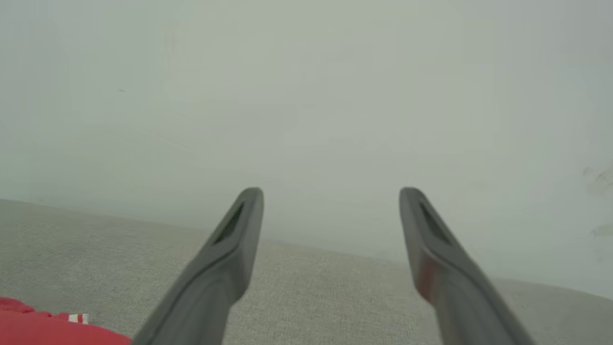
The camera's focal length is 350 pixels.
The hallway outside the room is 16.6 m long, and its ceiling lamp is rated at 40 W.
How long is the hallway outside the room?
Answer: The hallway is 16.6 m long.
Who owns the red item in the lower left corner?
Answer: I can't tell from the photo who owns it.
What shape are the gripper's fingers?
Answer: They are long and slanted, with narrow, rounded tips.
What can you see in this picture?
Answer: Two grey gripper fingers reach in from the bottom over a grey, textured surface, with a plain pale wall behind and part of something red in the lower left corner.
Looking at this photo, is the spot at 289,75 farther from the camera than the spot at 578,333?
Answer: Yes.
